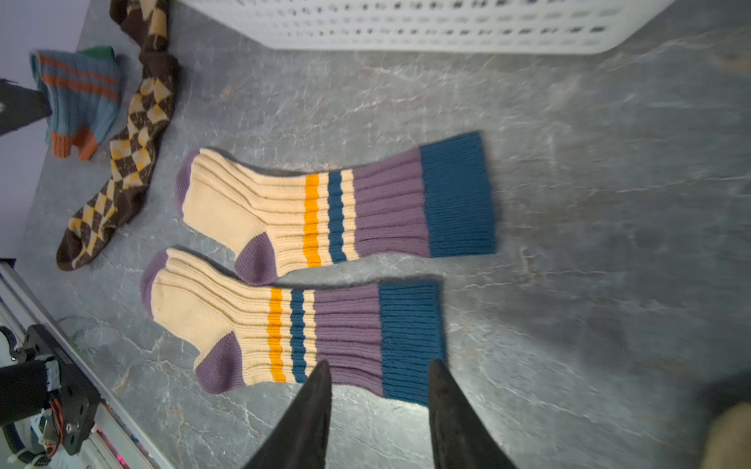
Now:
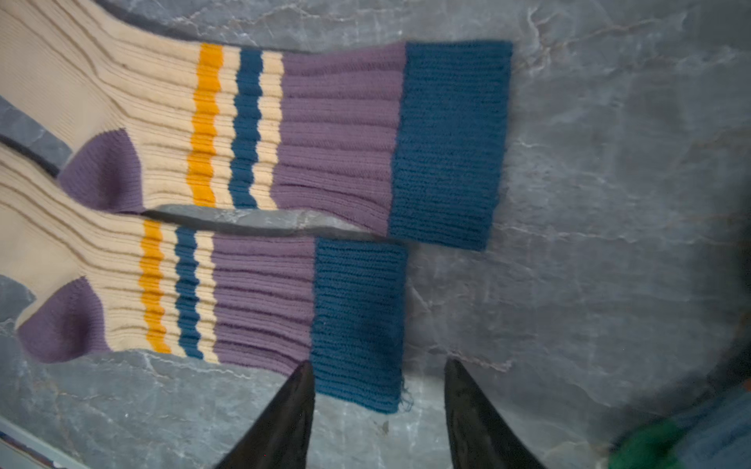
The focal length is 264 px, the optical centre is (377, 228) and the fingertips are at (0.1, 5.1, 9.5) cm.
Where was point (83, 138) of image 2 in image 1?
[242, 243]
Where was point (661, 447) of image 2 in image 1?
out of view
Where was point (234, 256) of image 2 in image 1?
[328, 303]
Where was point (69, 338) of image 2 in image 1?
[222, 375]
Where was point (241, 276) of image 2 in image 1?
[332, 316]
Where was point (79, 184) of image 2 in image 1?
[245, 268]
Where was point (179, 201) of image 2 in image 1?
[299, 267]
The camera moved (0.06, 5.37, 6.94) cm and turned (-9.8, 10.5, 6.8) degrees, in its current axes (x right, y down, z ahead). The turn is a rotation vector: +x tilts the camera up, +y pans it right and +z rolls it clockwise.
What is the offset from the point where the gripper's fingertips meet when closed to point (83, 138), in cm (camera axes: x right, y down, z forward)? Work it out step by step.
Match in image 1: (242, 243)
Lens distortion: small, but non-square pixels can throw off triangulation
Depth by eye ≈ 13.8 cm
Right of the camera ≈ -15.5 cm
Down from the camera ≈ -4.4 cm
From the fingertips = (right, down, depth) - fingertips = (-15.5, -4.4, 13.8) - (0.1, 5.1, 9.5) = (-15.6, -9.5, 4.3) cm
If I closed now, would that point be between the fingertips? no
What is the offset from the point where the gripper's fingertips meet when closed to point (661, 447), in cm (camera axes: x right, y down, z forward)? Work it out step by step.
Match in image 1: out of view, so can't triangulate
Depth by eye ≈ 9.7 cm
Right of the camera ≈ 10.5 cm
Down from the camera ≈ 7.6 cm
From the fingertips = (right, down, depth) - fingertips = (10.5, 7.6, 9.7) - (0.1, 5.1, 9.5) = (10.4, 2.5, 0.2) cm
If I closed now, would that point be between the fingertips? no
